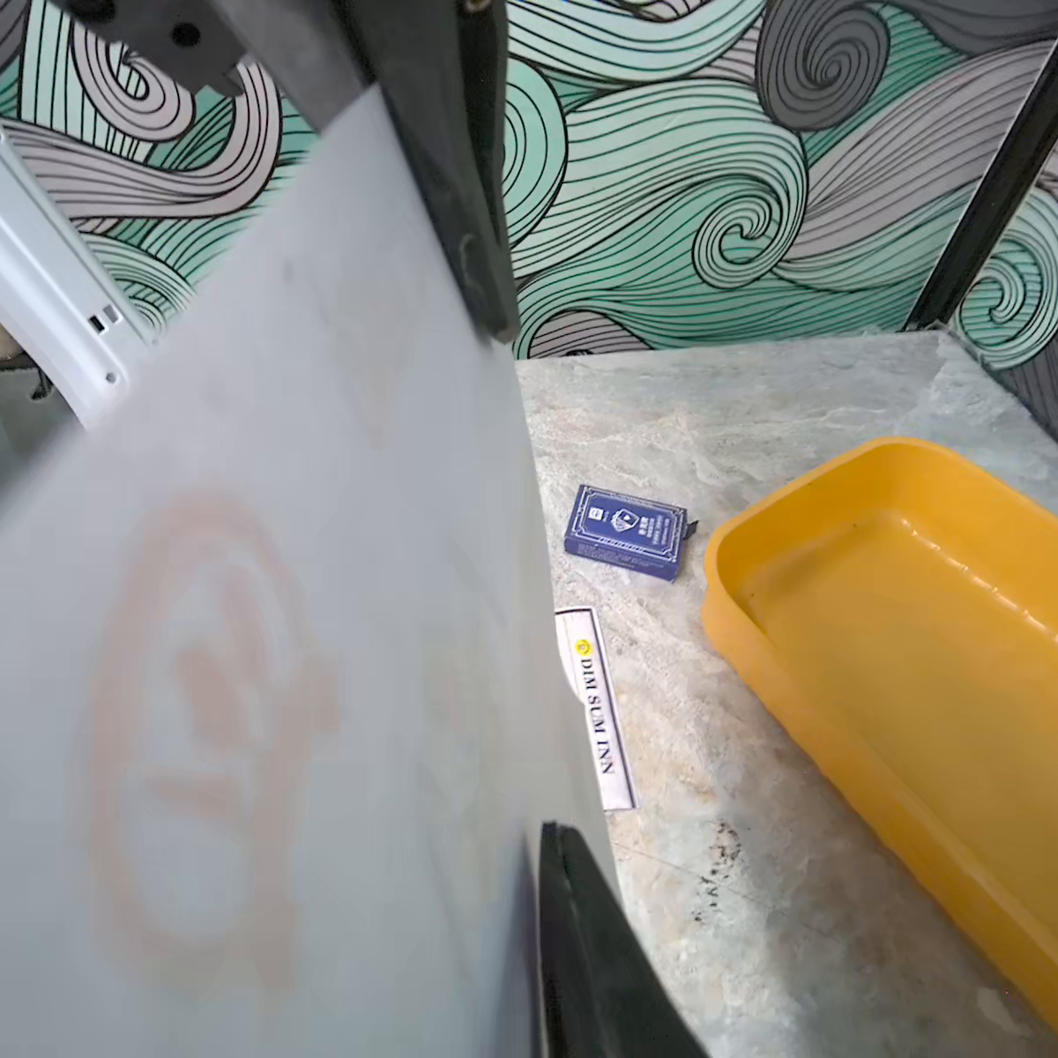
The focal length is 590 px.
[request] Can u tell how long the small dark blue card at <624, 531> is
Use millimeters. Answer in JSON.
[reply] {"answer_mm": 92}
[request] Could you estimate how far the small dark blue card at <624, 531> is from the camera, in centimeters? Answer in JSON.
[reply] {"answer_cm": 49}
